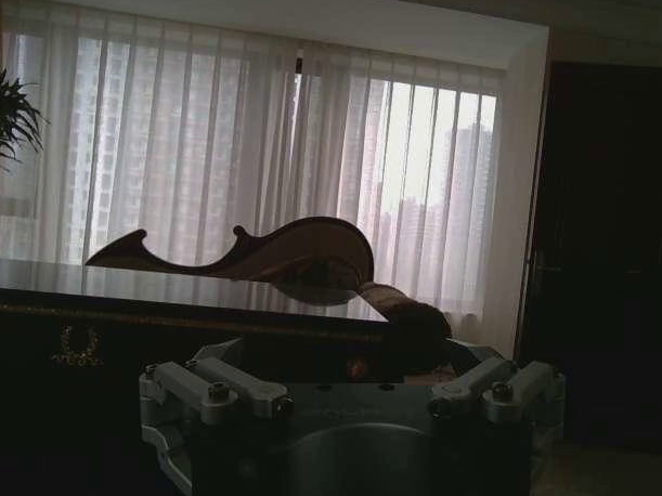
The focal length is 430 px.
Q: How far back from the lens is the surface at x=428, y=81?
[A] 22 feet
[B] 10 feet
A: [B] 10 feet
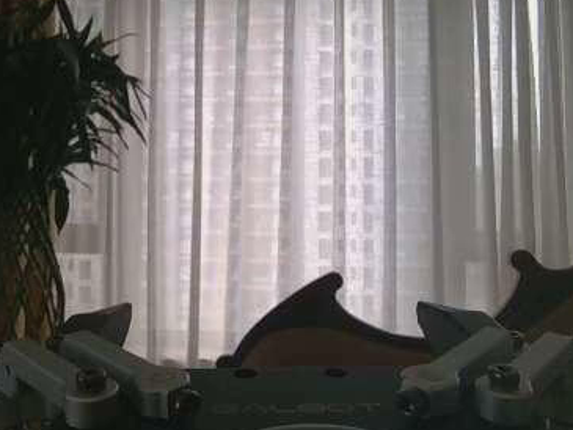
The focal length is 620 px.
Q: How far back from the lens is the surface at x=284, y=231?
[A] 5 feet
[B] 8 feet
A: [B] 8 feet
